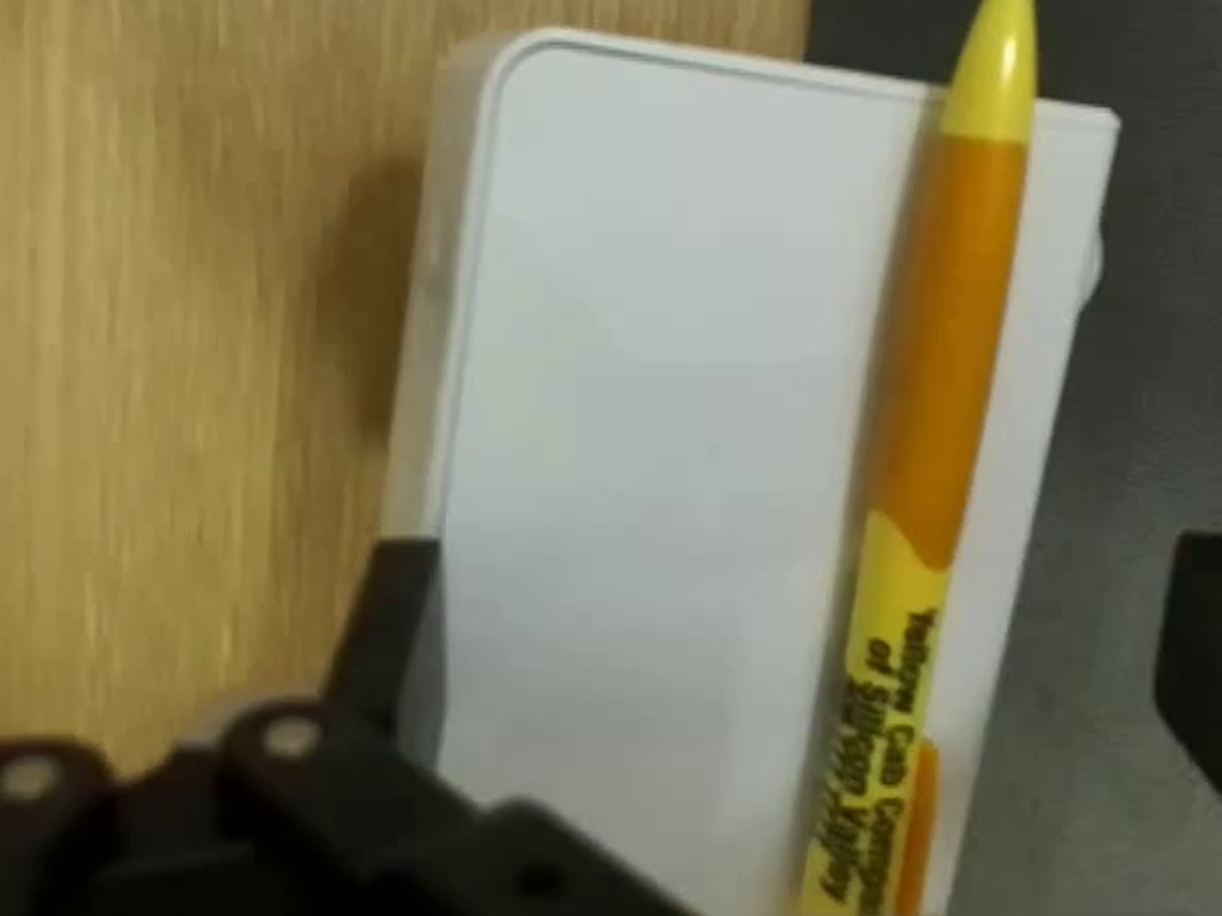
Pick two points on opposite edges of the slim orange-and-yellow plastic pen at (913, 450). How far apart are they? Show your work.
Physical size: about 1.1 cm
Edges: (868, 443), (977, 460)
Size in pixels = sqrt((977 - 868)^2 + (460 - 443)^2) = 110 px
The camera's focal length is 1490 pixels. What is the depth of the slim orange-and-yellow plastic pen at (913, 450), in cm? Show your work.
Depth = focal length * physical size / size in pixels = 1490 * 1.1 / 110 = 14.9 cm
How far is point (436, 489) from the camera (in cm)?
14.9
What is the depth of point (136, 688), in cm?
24.1
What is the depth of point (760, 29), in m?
0.236
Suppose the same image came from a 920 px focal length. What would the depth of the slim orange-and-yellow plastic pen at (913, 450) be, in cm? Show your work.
Depth = focal length * physical size / size in pixels = 920 * 1.1 / 110 = 9.2 cm
